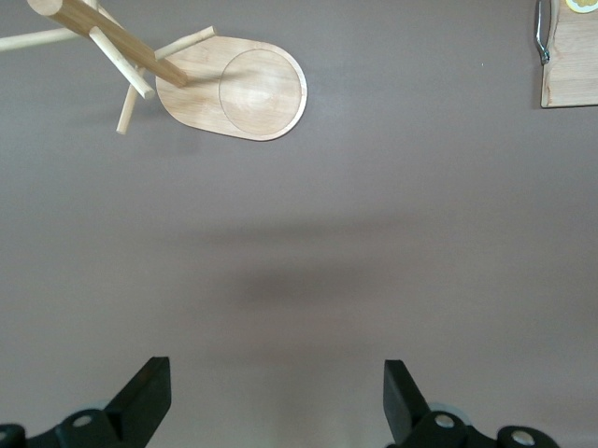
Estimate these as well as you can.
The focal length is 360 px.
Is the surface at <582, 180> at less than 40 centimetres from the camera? no
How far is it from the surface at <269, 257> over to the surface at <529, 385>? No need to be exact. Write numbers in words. fifty-two centimetres
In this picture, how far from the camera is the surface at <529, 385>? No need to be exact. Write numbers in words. sixty-four centimetres
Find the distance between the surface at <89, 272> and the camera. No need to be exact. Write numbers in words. fifty-eight centimetres
